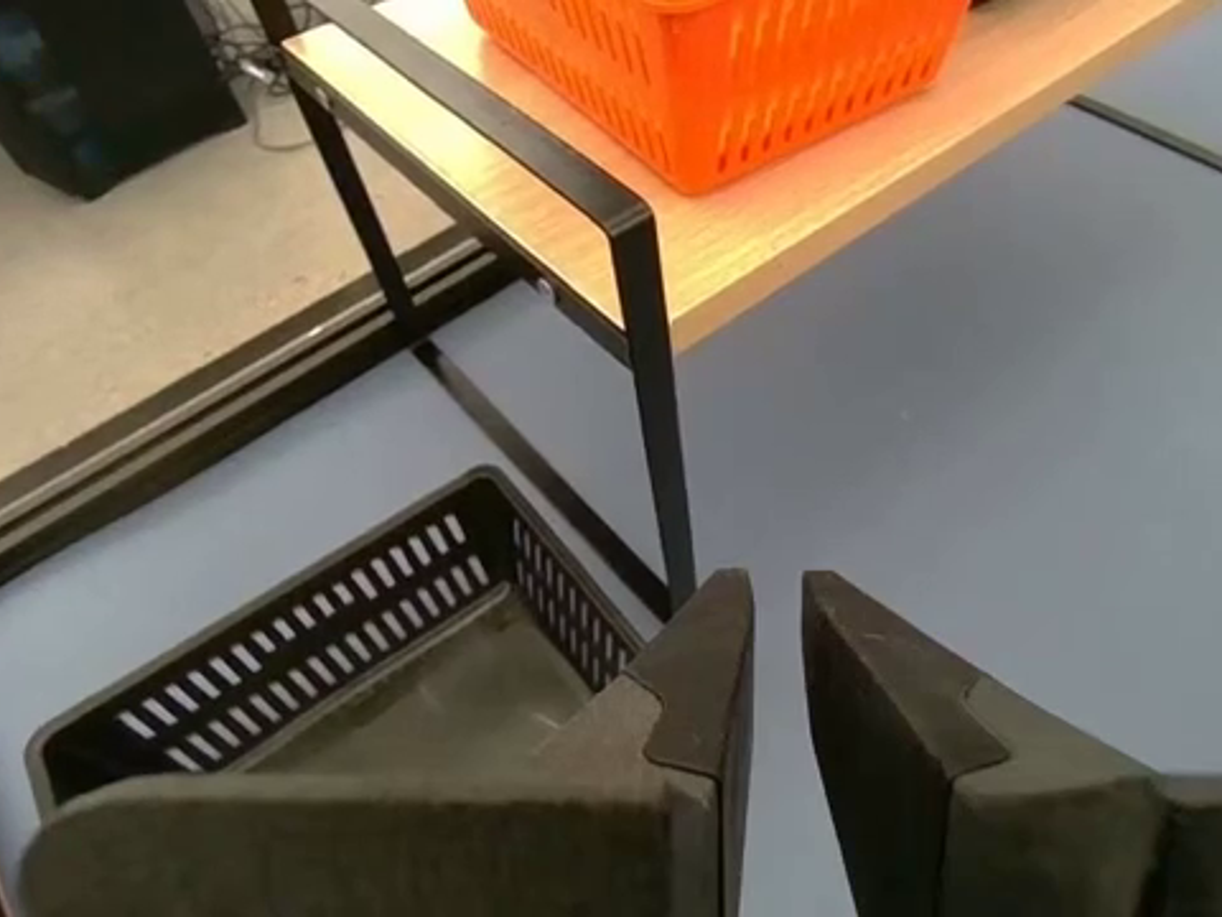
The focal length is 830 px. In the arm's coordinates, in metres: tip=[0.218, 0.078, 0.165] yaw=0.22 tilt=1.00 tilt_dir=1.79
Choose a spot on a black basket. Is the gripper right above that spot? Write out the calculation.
Black basket: pixel (362, 666)
Spot straight below the gripper: (738, 883)
Offset right in the image ≈ -0.130 m
Offset up in the image ≈ 0.069 m
Image right, in the arm's axes = (cos(yaw), sin(yaw)) = (cos(0.22), sin(0.22)) = (0.976, 0.218)
Image up, in the arm's axes = (-sin(yaw), cos(yaw)) = (-0.218, 0.976)
Move = offset right × image right + offset up × image up = -0.130 × (0.976, 0.218) + 0.069 × (-0.218, 0.976) = (-0.142, 0.039) m
Goal = tip + move = (0.218, 0.078) + (-0.142, 0.039) = (0.076, 0.117) m
Distance to move = √((-0.142)² + 0.039²) = 0.147 m
Lined up (within 0.02 m)? 0.147 ≥ 0.02, so no
